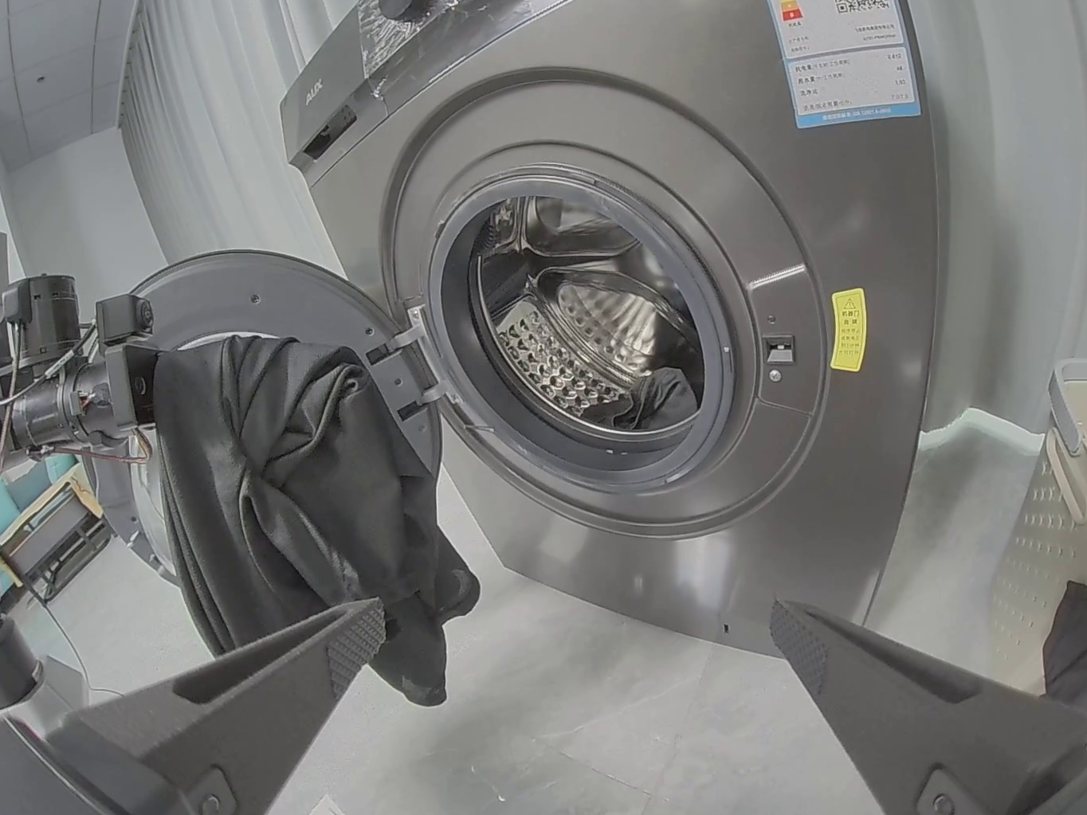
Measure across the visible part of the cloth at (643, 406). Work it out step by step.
Real span: about 12.4 cm
Opposite edges: (605, 426), (689, 384)
Span in the image = sqrt((689 - 605)^2 + (426 - 384)^2) = 94 px
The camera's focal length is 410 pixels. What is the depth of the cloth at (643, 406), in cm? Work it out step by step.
Depth = focal length * real span / span in the image = 410 * 12.4 / 94 = 54.1 cm
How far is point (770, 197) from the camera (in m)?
0.215
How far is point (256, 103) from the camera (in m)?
1.090
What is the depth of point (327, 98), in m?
0.324
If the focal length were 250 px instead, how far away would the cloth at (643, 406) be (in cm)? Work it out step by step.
Depth = focal length * real span / span in the image = 250 * 12.4 / 94 = 33.0 cm
